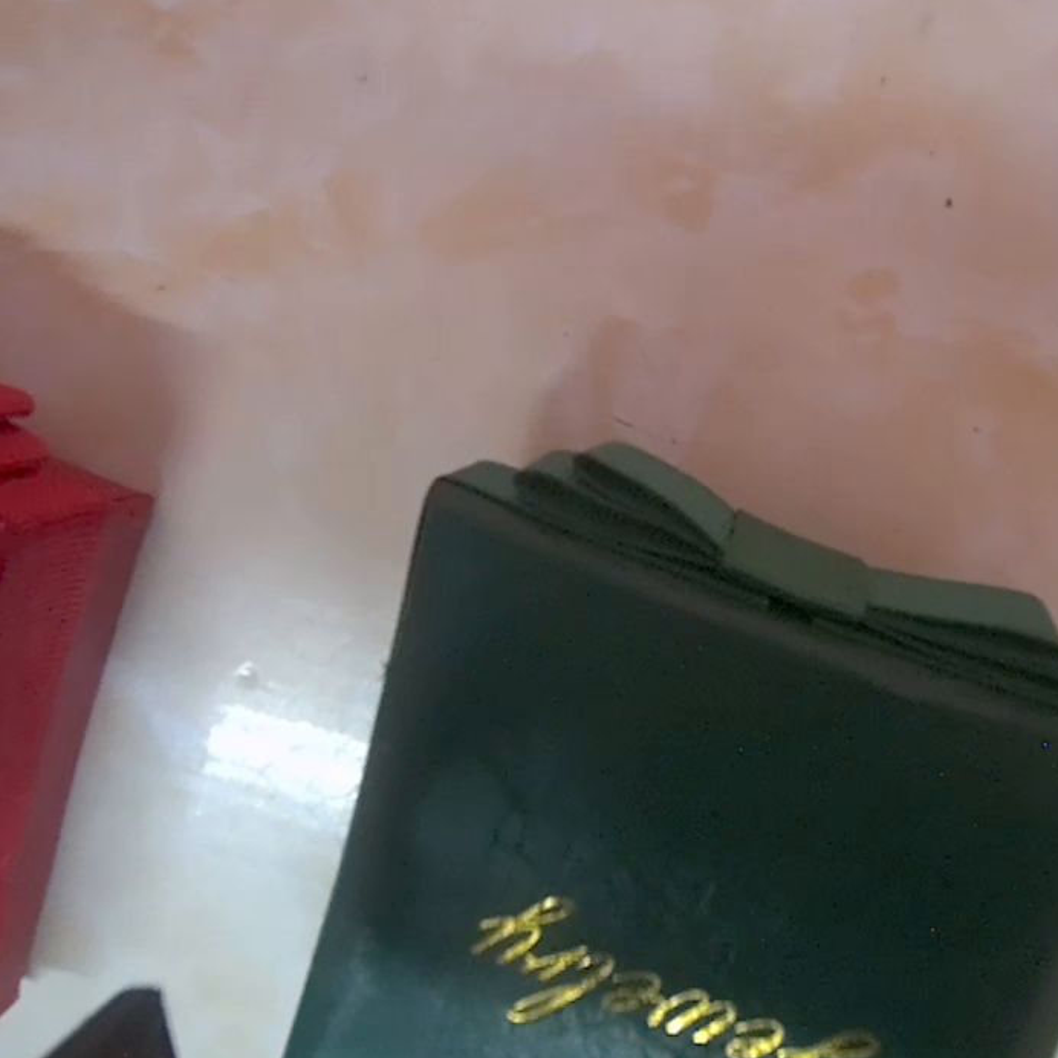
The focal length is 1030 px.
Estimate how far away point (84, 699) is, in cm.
15.0
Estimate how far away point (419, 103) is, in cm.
14.2
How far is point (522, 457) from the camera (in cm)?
14.5
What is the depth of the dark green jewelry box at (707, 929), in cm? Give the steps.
Real span: about 7.9 cm
Edge pixels: (360, 801), (1051, 1056)
Span in the image = sqrt((1051 - 360)^2 + (1056 - 801)^2) = 737 px
Depth = focal length * real span / span in the image = 1030 * 7.9 / 737 = 11.0 cm
